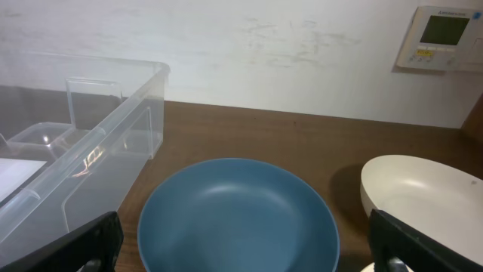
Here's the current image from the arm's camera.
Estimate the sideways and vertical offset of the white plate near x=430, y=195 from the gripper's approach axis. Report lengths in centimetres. 29.7 centimetres right / 17.1 centimetres down.
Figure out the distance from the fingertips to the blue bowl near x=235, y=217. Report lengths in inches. About 9.1 inches.
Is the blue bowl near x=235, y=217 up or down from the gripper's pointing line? Down.
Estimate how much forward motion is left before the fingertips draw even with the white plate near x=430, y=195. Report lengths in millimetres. About 235 millimetres.
